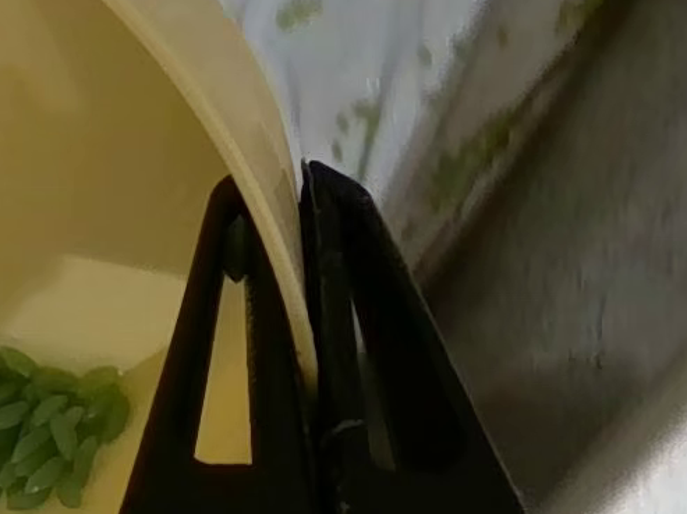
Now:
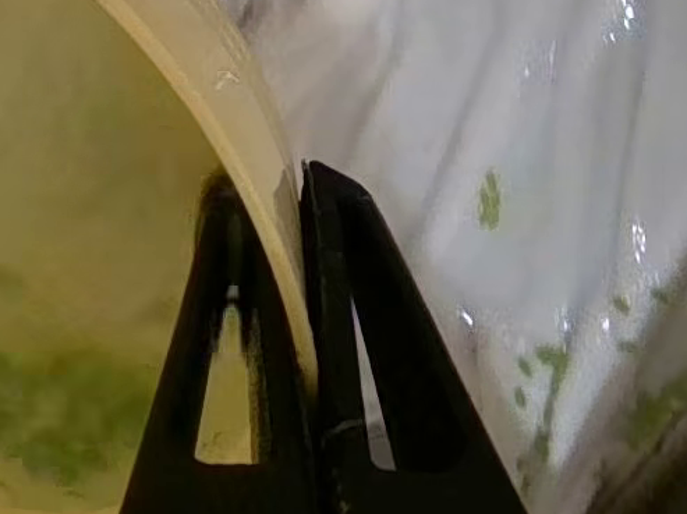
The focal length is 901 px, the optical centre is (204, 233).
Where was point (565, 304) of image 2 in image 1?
[378, 59]
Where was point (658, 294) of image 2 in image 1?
[457, 47]
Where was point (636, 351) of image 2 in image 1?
[437, 106]
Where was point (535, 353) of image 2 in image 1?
[352, 108]
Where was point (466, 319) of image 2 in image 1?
[287, 84]
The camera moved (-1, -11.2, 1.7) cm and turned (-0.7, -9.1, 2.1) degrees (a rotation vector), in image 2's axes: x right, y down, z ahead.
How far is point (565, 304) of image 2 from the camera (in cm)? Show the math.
Same point in image 1: (378, 59)
Lens distortion: small
Without the rotation = (378, 59) rotated by (0.7, 9.1, -2.1) degrees = (526, 30)
Parallax in y = 30 - 304 = -274 px
Pixels from centre = 30 - 233 = -203 px
Depth = (focal length * move down - pixels from centre * move ahead) / parallax = (901 * (-11.2) - (-203) * 1.7) / (-274) = (-10091.2 - (-345.1)) / (-274) = -9746.1 / (-274) = 35.6 cm
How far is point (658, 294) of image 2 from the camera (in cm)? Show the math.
Same point in image 1: (457, 47)
Lens distortion: small
Without the rotation = (457, 47) rotated by (0.7, 9.1, -2.1) degrees = (613, 12)
Parallax in y = 12 - 294 = -282 px
Pixels from centre = 12 - 233 = -221 px
Depth = (focal length * move down - pixels from centre * move ahead) / parallax = (901 * (-11.2) - (-221) * 1.7) / (-282) = (-10091.2 - (-375.7)) / (-282) = -9715.5 / (-282) = 34.5 cm
